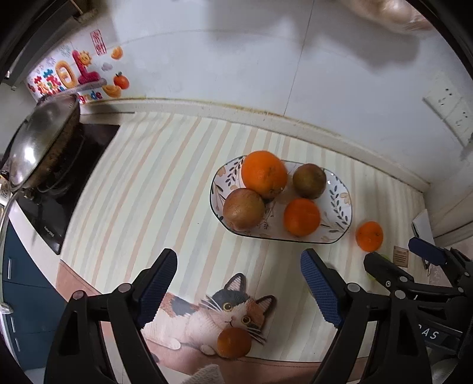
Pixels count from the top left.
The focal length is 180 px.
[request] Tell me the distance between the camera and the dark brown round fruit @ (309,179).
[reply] Looks like 28.8 centimeters.
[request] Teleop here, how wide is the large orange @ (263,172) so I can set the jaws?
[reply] Something like 7.8 centimeters.
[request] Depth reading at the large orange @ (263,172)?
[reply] Approximately 27.1 centimeters.
